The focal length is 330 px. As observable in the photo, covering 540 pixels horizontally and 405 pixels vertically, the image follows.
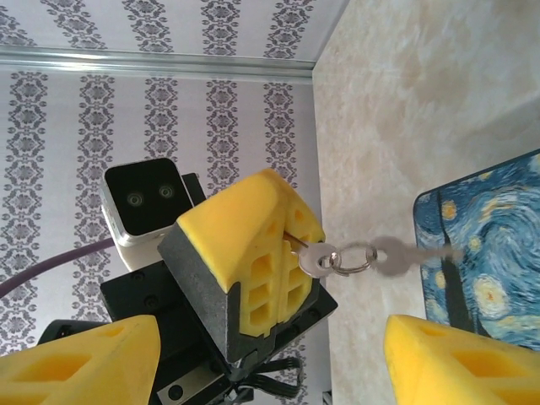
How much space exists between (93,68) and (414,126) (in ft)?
2.232

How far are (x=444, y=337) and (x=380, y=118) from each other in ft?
1.338

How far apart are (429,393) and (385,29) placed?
45.8cm

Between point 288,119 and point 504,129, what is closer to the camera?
point 504,129

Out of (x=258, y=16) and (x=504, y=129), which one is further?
(x=258, y=16)

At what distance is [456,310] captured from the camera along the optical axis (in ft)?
0.665

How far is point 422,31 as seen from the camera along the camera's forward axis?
349 millimetres

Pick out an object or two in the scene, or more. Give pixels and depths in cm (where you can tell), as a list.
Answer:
- ring [353, 258]
- small silvery key [313, 258]: 11.2 cm

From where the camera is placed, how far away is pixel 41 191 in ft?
2.211

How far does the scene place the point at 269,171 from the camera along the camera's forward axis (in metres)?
0.117

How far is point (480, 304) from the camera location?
7.24 inches

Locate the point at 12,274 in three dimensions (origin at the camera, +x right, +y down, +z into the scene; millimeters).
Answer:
(-507, 135, 645)

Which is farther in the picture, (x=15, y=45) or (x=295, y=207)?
(x=15, y=45)

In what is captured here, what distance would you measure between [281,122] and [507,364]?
75.0 cm

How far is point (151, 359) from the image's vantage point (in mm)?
89

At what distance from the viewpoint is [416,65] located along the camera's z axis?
0.360m

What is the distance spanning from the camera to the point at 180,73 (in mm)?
748

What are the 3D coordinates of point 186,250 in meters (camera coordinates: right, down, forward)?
(-0.031, 0.017, 0.124)
